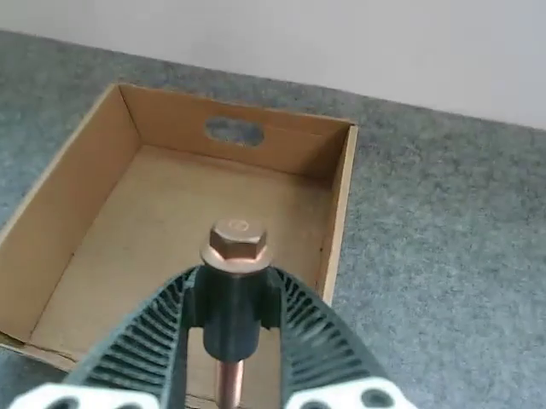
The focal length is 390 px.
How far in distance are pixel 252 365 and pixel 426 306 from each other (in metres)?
0.120

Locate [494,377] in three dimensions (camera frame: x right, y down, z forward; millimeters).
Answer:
(137, 110, 236)

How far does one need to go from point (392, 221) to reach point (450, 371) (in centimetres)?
10.7

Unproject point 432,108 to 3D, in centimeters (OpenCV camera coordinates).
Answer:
(15.5, -8.4, 36.7)

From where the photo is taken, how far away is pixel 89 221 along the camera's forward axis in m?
0.291

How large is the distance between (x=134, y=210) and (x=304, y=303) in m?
0.229

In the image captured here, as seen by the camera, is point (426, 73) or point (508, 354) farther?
point (426, 73)

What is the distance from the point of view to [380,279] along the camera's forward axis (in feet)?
0.888

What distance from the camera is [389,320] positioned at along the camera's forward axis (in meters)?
0.255

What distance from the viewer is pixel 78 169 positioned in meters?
0.267

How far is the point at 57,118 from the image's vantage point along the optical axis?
0.367 metres

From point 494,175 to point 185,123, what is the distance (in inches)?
10.03

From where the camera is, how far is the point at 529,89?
0.326 meters

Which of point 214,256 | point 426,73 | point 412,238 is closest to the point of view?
point 214,256

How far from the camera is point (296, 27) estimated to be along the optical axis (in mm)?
342

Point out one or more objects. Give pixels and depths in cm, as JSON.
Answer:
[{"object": "assembled bolt", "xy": [237, 242], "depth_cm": 10.8}, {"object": "cardboard box", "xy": [129, 230], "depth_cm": 29.3}]

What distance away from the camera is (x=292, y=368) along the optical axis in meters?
0.083

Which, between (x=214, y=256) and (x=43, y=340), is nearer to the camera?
(x=214, y=256)
